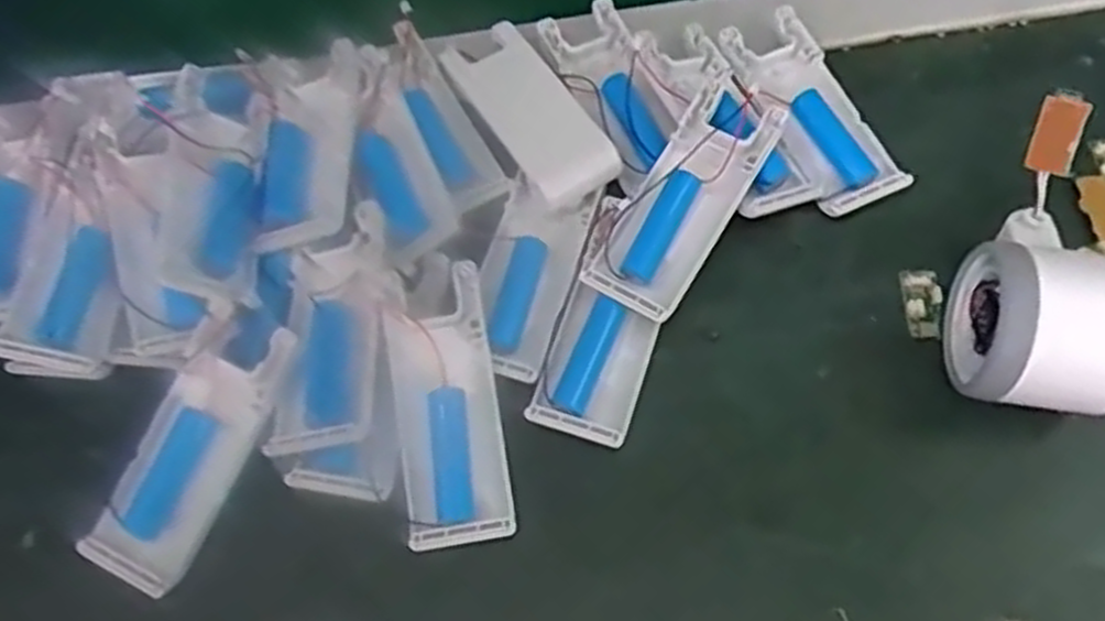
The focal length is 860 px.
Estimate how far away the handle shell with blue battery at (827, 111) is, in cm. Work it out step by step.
Endpoints: (732, 26), (861, 208)
Real size ~ 10.1 cm
Size in pixels = sqrt((861 - 732)**2 + (208 - 26)**2) = 223 px
Depth = focal length * real size / size in pixels = 860 * 10.1 / 223 = 39.0 cm
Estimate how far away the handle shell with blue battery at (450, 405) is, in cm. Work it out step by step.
Endpoints: (452, 264), (490, 539)
Real size ~ 10.5 cm
Size in pixels = sqrt((490 - 452)**2 + (539 - 264)**2) = 278 px
Depth = focal length * real size / size in pixels = 860 * 10.5 / 278 = 32.5 cm
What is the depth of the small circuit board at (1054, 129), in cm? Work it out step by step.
Endpoints: (1071, 94), (1044, 172)
Real size ~ 3.1 cm
Size in pixels = sqrt((1071 - 1044)**2 + (172 - 94)**2) = 83 px
Depth = focal length * real size / size in pixels = 860 * 3.1 / 83 = 32.1 cm
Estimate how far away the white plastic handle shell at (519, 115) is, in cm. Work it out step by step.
Endpoints: (449, 46), (573, 206)
Real size ~ 8.9 cm
Size in pixels = sqrt((573 - 449)**2 + (206 - 46)**2) = 202 px
Depth = focal length * real size / size in pixels = 860 * 8.9 / 202 = 37.9 cm
